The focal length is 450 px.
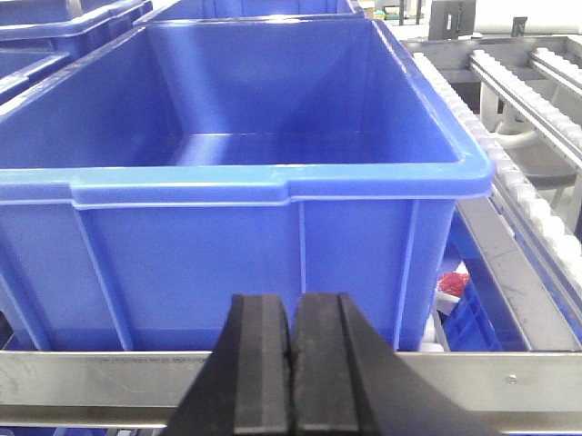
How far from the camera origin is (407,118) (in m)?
0.40

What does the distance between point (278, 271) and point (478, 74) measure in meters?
1.01

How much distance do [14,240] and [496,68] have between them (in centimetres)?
105.6

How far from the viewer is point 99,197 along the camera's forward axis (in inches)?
9.73

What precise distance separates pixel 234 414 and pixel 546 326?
1.127 feet

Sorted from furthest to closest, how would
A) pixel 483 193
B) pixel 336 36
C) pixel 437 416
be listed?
pixel 336 36
pixel 483 193
pixel 437 416

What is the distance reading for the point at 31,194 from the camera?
245 mm

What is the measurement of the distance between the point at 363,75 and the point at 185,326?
486 mm

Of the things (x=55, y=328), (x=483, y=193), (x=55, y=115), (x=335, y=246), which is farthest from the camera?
(x=55, y=115)

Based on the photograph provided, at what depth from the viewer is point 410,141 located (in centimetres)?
39.4

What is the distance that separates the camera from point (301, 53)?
66.4 cm

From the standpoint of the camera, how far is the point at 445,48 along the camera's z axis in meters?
1.17

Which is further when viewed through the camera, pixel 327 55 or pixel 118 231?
pixel 327 55

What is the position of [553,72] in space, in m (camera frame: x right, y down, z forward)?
(0.611, -0.305, 1.051)

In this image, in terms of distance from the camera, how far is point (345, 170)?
25.5 cm

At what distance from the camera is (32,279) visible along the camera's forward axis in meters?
0.30

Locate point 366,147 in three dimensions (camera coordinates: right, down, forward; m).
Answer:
(0.113, -0.082, 0.660)

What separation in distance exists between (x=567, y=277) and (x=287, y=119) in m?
0.44

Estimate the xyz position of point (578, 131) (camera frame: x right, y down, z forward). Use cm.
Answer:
(45.6, -11.4, 71.5)

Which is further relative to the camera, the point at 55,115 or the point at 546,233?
the point at 546,233

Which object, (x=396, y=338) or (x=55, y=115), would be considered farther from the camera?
(x=55, y=115)

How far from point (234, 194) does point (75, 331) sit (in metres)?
0.17

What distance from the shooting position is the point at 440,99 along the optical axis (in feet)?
1.16
